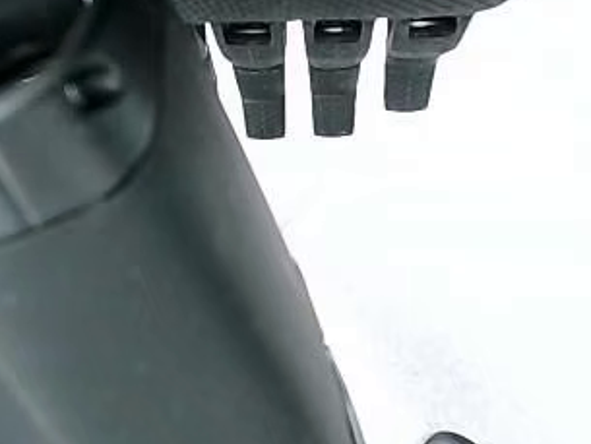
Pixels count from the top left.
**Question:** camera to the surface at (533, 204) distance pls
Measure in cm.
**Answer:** 57 centimeters

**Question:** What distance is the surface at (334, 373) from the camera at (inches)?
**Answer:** 3 inches

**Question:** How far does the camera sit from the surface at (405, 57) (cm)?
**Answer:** 14 centimeters

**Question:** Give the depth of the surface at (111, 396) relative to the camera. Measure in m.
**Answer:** 0.06 meters

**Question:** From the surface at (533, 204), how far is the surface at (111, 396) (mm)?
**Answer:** 568 millimeters

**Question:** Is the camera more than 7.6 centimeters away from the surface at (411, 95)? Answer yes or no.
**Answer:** yes

